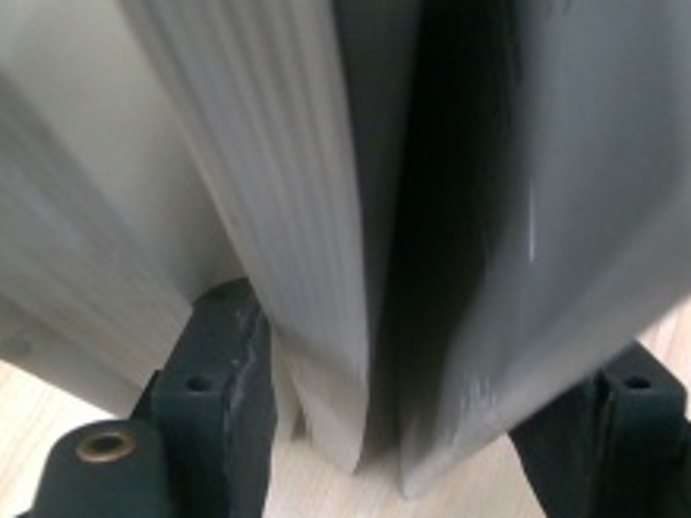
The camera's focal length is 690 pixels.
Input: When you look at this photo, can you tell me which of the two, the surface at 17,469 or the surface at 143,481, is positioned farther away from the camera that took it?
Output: The surface at 17,469 is deeper.
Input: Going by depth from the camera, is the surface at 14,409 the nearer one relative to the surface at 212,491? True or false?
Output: False
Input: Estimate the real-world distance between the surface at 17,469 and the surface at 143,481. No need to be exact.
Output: It's about 19 cm.
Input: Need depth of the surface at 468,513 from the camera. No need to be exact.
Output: Roughly 21 cm from the viewpoint.
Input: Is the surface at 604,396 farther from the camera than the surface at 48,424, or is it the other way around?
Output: the surface at 48,424
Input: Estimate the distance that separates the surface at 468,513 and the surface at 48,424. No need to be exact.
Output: Approximately 14 cm.
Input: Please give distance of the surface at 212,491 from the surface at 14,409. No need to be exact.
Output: That's roughly 18 cm.
